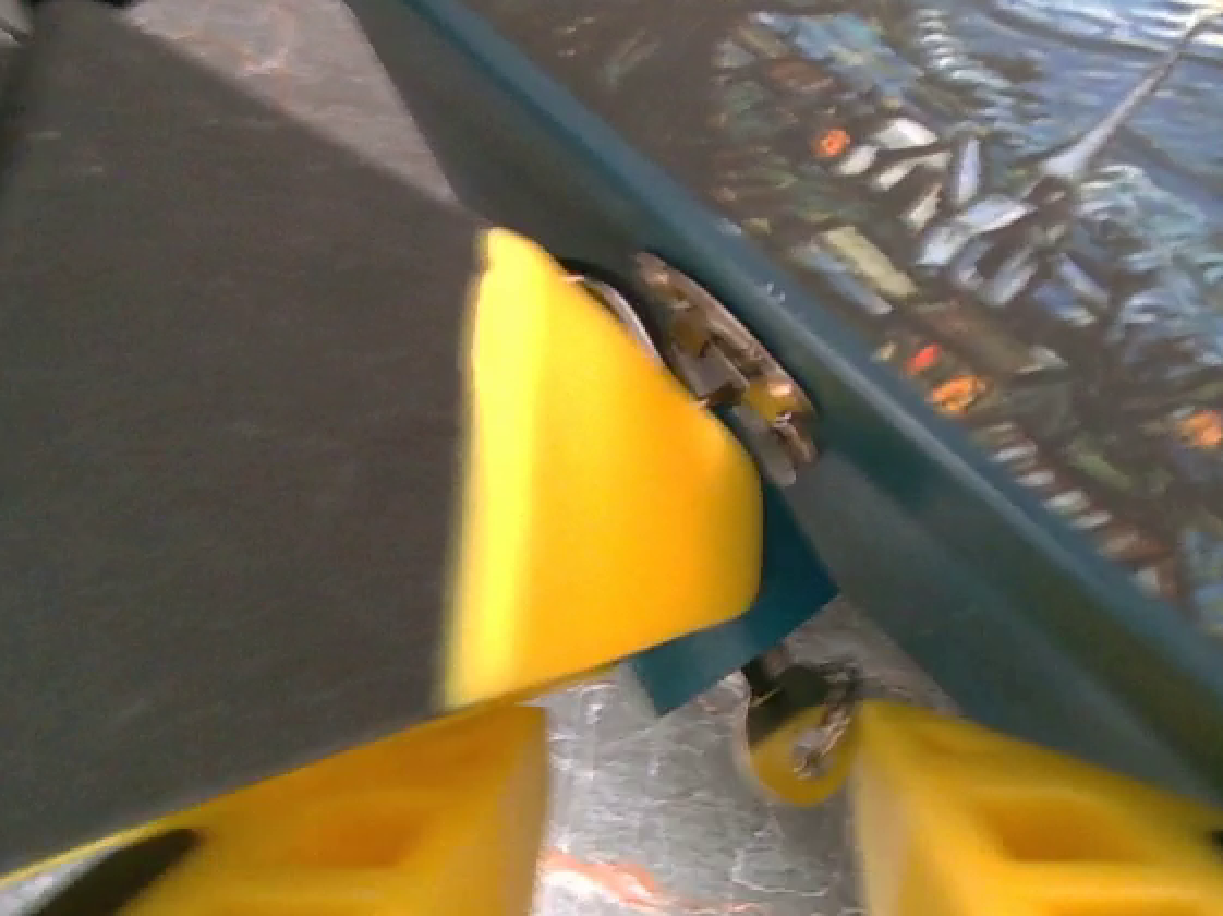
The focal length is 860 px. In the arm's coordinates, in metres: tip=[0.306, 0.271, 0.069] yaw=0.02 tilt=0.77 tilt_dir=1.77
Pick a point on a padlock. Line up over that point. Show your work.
Padlock: at (796, 742)
Where the gripper would land: (753, 723)
Gap right in the image ≈ 0.007 m
Gap up in the image ≈ -0.003 m
Image right, in the arm's axes = (cos(yaw), sin(yaw)) = (cos(0.02), sin(0.02)) = (1.000, 0.020)
Image up, in the arm's axes = (-sin(yaw), cos(yaw)) = (-0.020, 1.000)
Move = gap right × image right + gap up × image up = 0.007 × (1.000, 0.020) + (-0.003) × (-0.020, 1.000) = (0.007, -0.003) m
Target = tip + move = (0.306, 0.271) + (0.007, -0.003) = (0.313, 0.268) m
Length of the move = √(0.007² + (-0.003)²) = 0.008 m
Lined up already (within 0.02 m)? 0.008 < 0.02, so yes
